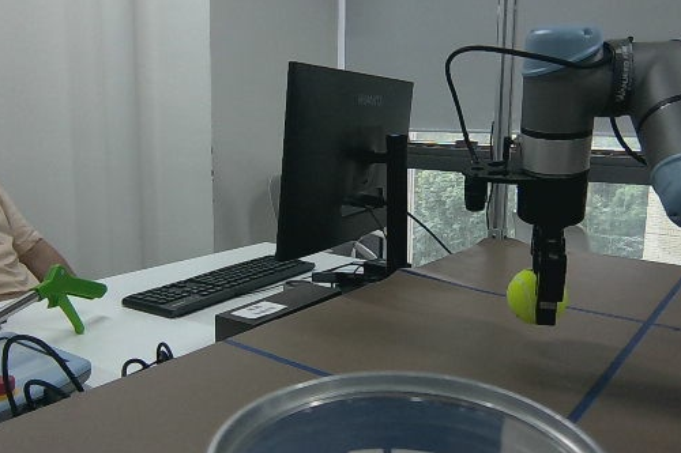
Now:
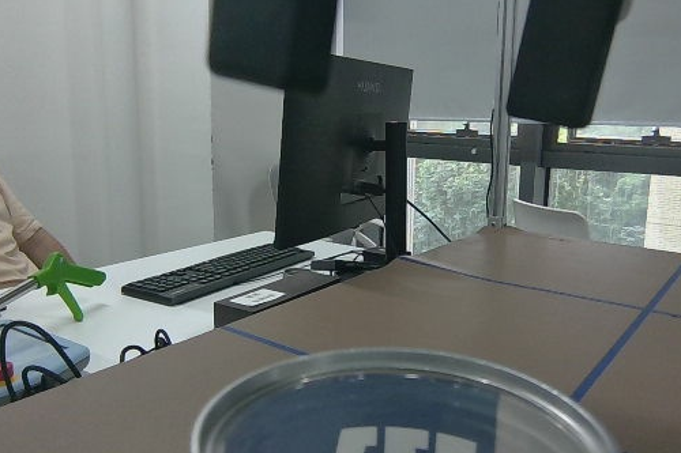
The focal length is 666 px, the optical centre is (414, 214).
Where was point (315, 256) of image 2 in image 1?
[315, 268]
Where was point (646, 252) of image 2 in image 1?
[646, 264]
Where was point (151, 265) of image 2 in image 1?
[152, 277]
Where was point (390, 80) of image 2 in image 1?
[390, 93]
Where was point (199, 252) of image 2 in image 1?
[199, 263]
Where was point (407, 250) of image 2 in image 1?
[408, 262]
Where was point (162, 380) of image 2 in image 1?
[165, 394]
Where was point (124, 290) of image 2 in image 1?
[125, 302]
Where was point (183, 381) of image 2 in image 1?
[185, 395]
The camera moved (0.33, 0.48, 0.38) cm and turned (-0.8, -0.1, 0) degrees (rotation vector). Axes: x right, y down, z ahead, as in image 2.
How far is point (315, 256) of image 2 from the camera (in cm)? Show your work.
Same point in image 1: (315, 268)
Lens distortion: small
Without the rotation = (315, 268) rotated by (0.8, 0.1, 0) degrees = (316, 259)
Shift in y = 259 - 256 = 3 px, too small to triangulate
Estimated depth ~ 154.6 cm
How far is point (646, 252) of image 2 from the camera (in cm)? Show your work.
Same point in image 1: (646, 264)
Lens distortion: small
Without the rotation = (646, 264) rotated by (0.8, 0.1, 0) degrees = (647, 255)
Shift in y = 255 - 252 = 3 px, too small to triangulate
Estimated depth ~ 123.8 cm
